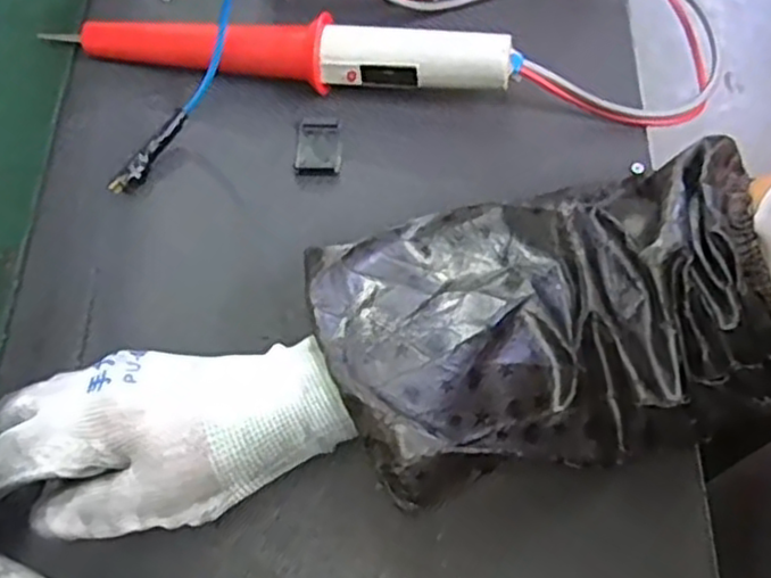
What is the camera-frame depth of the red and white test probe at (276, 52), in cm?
44.2
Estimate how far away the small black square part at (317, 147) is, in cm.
43.2
